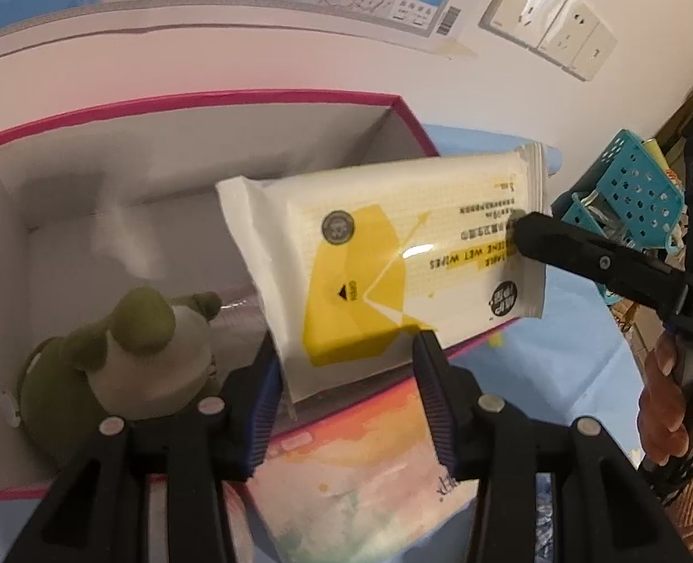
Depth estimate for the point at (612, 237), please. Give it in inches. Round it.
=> About 25 inches
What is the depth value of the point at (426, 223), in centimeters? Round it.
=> About 11 centimeters
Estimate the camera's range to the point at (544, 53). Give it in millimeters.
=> About 260 millimeters
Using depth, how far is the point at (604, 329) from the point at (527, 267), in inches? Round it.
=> About 13 inches
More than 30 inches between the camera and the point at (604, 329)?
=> No
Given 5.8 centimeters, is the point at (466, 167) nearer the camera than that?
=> No
